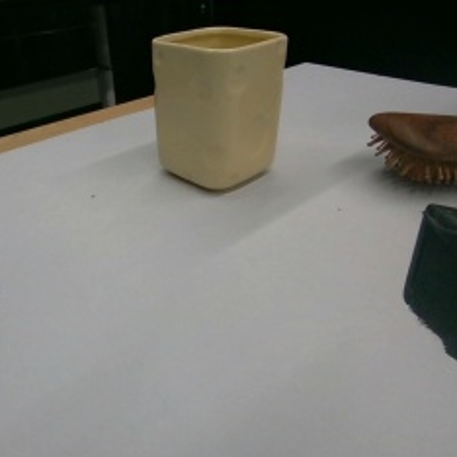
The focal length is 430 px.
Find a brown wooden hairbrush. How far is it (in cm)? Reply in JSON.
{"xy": [440, 149], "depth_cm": 31.7}
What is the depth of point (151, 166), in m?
0.395
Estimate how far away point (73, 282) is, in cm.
26.1
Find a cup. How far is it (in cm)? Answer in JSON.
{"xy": [217, 63], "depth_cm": 28.3}
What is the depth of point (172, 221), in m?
0.314
